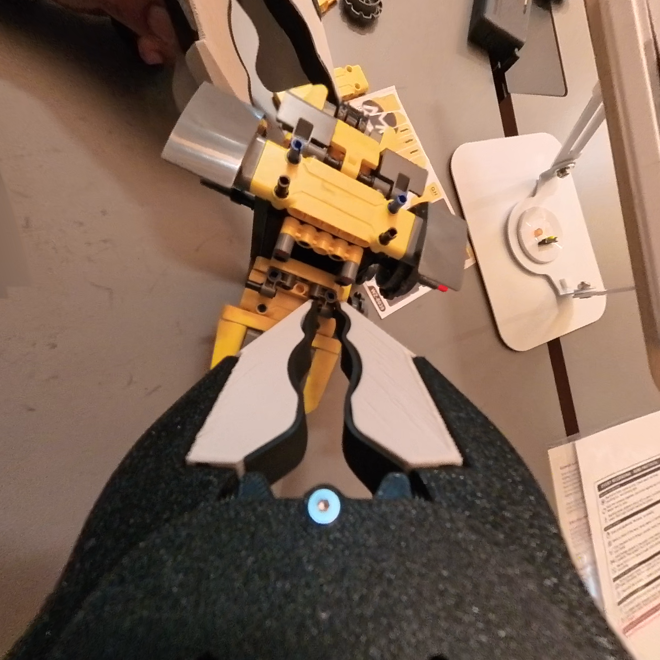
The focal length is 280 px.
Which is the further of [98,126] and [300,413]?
[98,126]

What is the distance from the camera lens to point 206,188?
22.0cm

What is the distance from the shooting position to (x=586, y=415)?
0.316 metres

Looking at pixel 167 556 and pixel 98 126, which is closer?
pixel 167 556

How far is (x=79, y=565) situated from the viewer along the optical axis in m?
0.048

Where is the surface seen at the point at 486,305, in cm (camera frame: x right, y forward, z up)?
(16.3, 28.9, 2.6)

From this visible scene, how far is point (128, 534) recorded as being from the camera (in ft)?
0.168

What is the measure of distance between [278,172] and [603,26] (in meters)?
0.214

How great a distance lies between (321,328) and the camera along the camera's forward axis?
0.156 meters

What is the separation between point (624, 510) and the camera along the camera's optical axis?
12.69 inches

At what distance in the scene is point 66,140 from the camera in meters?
0.196

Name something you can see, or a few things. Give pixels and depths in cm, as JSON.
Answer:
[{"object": "model", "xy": [332, 210], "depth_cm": 11.9}]

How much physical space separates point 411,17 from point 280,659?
44.9cm

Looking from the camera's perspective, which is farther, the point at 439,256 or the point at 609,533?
the point at 609,533

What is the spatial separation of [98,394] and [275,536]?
0.209m

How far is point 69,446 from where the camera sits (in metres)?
0.186

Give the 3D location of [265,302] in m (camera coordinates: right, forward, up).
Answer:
(-0.035, 0.152, 0.015)

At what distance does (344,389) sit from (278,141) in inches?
7.19
